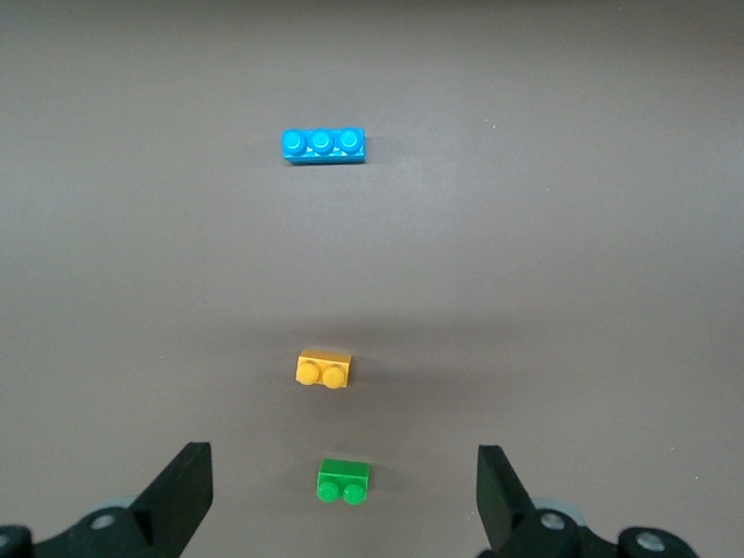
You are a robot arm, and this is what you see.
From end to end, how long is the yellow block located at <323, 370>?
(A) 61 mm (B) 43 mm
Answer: A
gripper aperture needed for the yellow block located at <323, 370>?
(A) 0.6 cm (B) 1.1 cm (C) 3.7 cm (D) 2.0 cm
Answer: C
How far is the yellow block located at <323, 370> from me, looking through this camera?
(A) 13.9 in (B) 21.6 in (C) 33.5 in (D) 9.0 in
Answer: B
